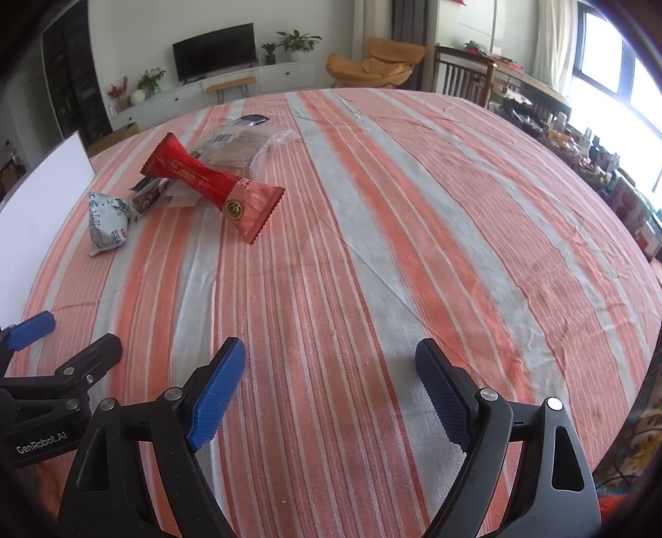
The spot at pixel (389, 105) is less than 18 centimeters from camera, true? no
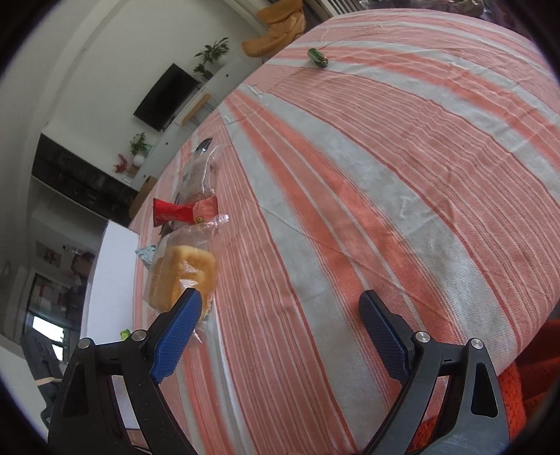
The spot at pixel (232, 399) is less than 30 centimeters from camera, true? yes
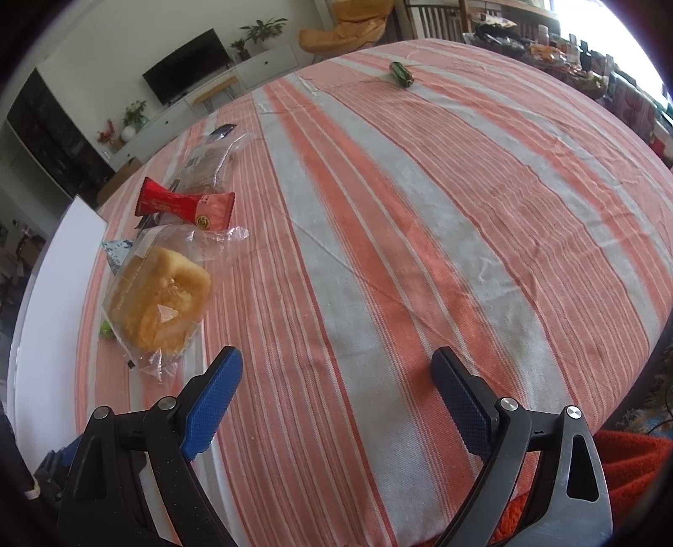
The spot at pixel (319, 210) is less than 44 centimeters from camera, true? yes
